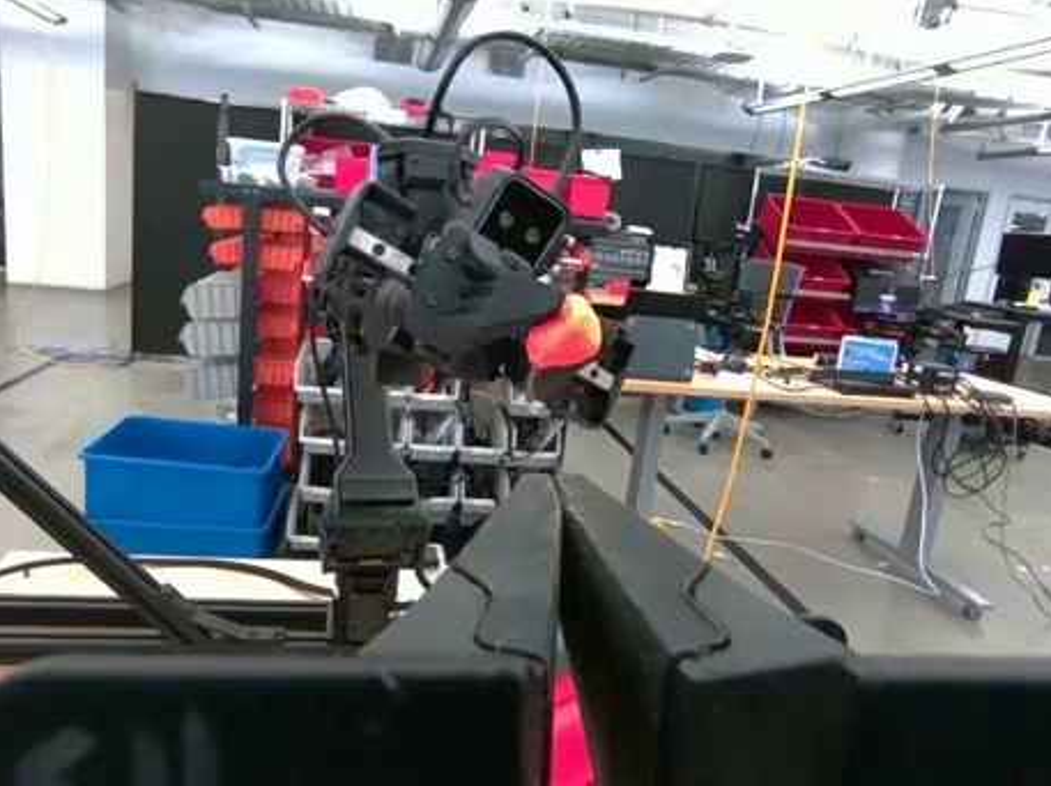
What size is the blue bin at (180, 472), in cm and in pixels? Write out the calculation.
Real span: about 54.3 cm
Edge pixels: (85, 466), (280, 478)
Apparent span = sqrt((280 - 85)^2 + (478 - 466)^2) = 195 px
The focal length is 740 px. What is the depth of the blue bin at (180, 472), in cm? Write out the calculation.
Distance = focal length * real span / apparent span = 740 * 54.3 / 195 = 206.1 cm
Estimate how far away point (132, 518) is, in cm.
213.3
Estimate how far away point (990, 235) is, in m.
5.232
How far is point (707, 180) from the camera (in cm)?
501.4
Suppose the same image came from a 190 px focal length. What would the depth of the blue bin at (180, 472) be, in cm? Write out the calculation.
Distance = focal length * real span / apparent span = 190 * 54.3 / 195 = 52.9 cm
